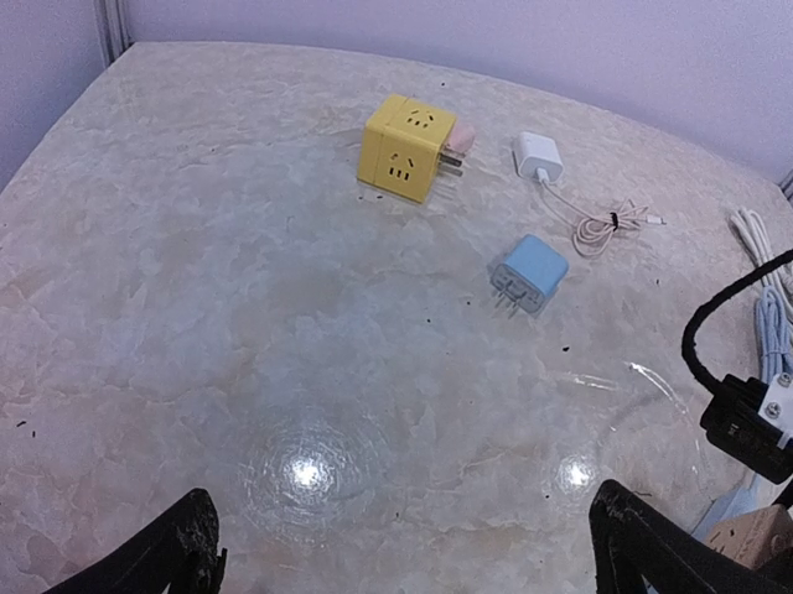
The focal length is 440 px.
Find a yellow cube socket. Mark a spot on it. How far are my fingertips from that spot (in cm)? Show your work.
Where the fingertips would meet: pixel (403, 513), depth ~ 9.4 cm
Yellow cube socket: pixel (405, 135), depth ~ 30.4 cm
Forward = object depth - fingertip depth = 30.4 - 9.4 = 21.0 cm
Right of the fingertips ~ 0.4 cm
Down from the fingertips ~ -16.8 cm
Straight-line distance = sqrt(forward**2 + right**2 + down**2) = sqrt(21.0**2 + 0.4**2 + (-16.8)**2) = 26.9 cm
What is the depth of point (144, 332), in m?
0.245
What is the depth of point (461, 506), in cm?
22.4
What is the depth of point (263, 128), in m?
0.373
